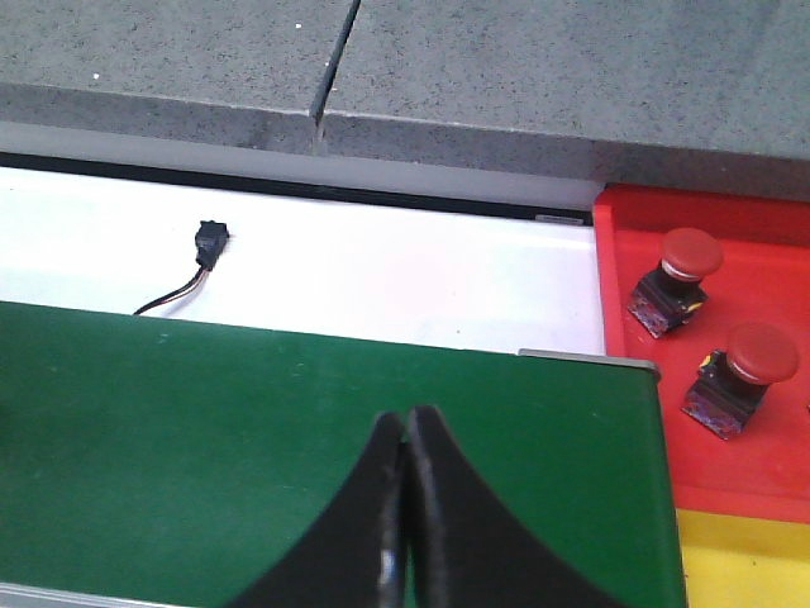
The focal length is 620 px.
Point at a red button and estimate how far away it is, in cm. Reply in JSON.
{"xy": [763, 355], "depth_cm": 34.6}
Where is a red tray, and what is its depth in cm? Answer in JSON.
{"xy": [754, 474], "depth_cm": 38.3}
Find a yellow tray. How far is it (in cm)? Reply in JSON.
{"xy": [743, 563], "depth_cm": 35.2}
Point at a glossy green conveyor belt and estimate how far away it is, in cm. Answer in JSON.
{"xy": [172, 450], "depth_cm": 31.7}
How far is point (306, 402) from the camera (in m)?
0.334
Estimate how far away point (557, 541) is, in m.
0.294
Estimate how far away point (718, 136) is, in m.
0.434
